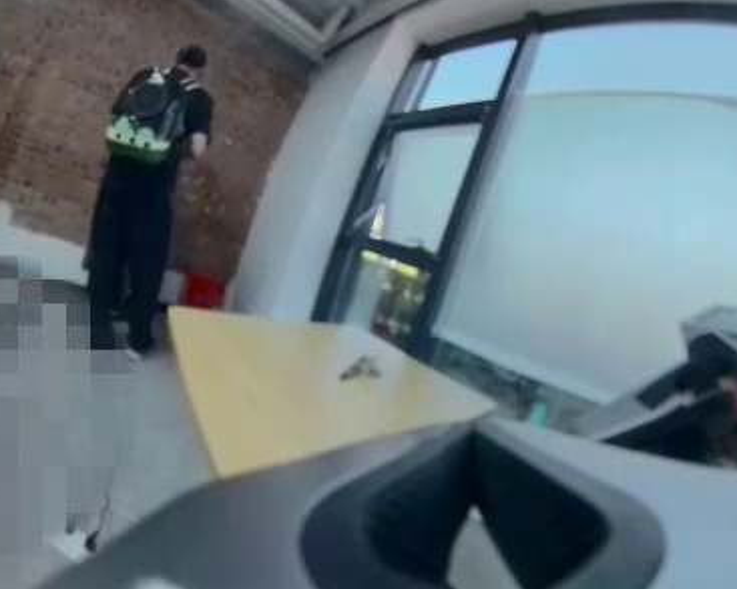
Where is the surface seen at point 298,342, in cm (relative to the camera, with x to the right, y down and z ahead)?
(-19.0, 12.8, 84.4)

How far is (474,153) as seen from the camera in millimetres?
1308

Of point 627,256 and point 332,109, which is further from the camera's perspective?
point 332,109

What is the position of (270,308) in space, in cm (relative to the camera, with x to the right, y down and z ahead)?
(-65.8, 9.5, 210.0)

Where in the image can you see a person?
(147,202)

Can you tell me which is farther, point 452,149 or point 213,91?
point 213,91

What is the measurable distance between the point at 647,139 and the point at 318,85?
277.2 centimetres

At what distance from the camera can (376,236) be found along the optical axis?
6.674 feet

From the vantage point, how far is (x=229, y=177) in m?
2.700

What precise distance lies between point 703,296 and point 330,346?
121.3 cm

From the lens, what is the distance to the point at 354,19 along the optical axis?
2117 millimetres

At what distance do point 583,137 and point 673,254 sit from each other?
662 mm

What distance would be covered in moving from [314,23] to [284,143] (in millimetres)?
1300

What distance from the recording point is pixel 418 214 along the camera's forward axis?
1.763 metres

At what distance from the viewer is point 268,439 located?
1.374ft

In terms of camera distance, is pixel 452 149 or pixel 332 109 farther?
pixel 332 109

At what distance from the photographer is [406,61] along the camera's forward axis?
195.2 cm

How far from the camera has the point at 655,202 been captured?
0.739 m
